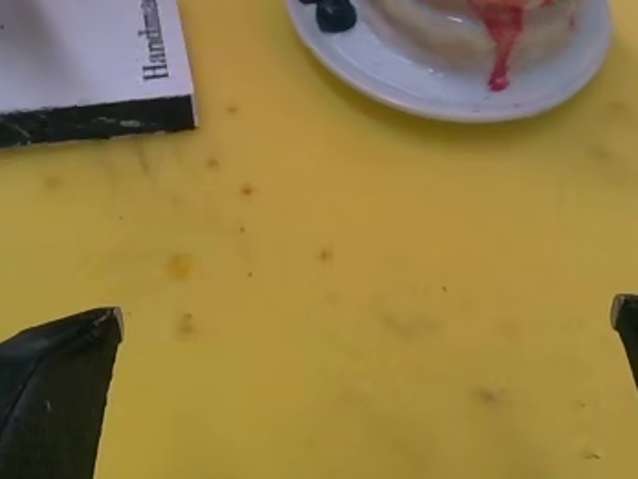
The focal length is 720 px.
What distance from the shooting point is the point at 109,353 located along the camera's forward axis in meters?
0.100

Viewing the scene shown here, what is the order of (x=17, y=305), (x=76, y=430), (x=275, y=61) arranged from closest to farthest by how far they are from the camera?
(x=76, y=430)
(x=17, y=305)
(x=275, y=61)

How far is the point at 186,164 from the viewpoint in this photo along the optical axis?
0.779 ft

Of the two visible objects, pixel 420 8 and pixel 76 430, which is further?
pixel 420 8

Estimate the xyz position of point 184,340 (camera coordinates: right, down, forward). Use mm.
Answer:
(-39, 30, 208)

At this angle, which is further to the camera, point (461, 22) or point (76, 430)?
point (461, 22)

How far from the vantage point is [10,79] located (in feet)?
0.751

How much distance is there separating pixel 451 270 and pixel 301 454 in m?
0.075

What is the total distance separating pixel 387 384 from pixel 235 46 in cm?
13.5

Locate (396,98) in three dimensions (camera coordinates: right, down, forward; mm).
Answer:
(25, -46, 234)

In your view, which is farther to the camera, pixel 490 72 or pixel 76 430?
pixel 490 72

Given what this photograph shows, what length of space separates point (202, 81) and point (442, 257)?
0.104m

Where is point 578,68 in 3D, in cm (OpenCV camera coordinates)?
(8.9, -5.8, 24.6)

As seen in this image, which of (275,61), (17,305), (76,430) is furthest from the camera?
(275,61)

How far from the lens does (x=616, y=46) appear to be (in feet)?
0.911

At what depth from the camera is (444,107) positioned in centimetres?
23.2

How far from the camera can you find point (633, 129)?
26.0 centimetres

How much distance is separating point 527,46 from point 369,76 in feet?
0.170

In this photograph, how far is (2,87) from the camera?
22.7 cm

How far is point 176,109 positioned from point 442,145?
0.299ft

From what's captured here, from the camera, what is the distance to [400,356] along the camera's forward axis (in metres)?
0.211

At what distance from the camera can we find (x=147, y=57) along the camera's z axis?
0.238 m

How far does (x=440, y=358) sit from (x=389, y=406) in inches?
0.85
